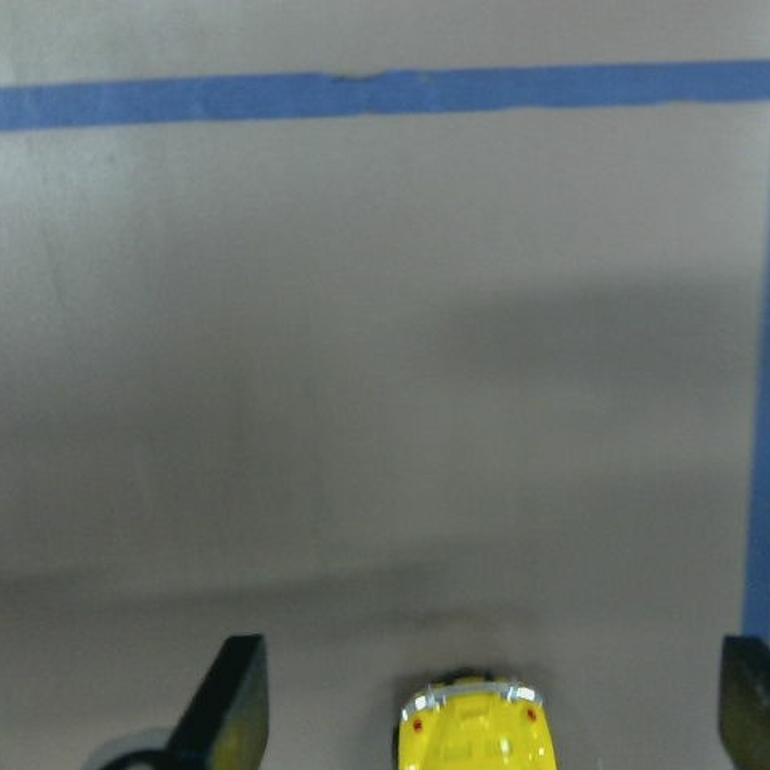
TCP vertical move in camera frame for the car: down
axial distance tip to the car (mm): 37
